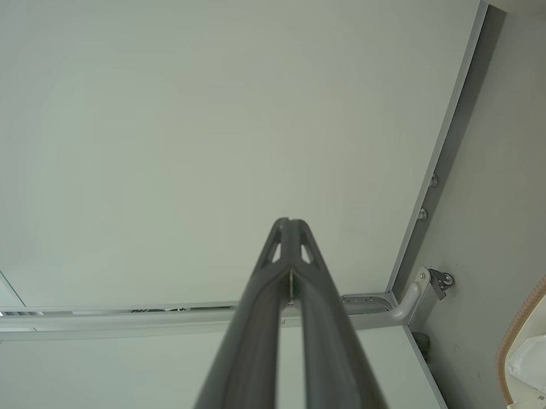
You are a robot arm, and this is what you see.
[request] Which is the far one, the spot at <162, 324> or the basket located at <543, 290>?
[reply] the spot at <162, 324>
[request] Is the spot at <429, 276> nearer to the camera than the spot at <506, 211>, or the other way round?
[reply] the spot at <506, 211>
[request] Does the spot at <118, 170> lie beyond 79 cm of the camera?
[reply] nope
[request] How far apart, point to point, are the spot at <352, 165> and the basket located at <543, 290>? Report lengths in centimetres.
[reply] 41.3 cm
